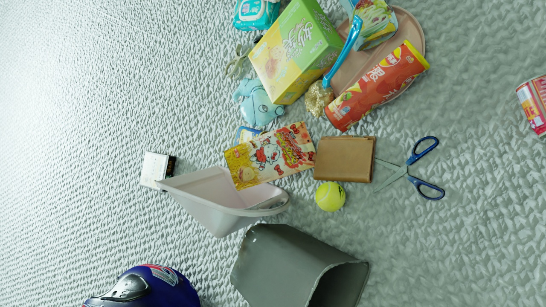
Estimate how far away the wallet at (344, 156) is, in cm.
86.1
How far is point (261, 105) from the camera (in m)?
0.984
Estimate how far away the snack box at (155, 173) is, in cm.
119.9
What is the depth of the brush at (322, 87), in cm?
84.1
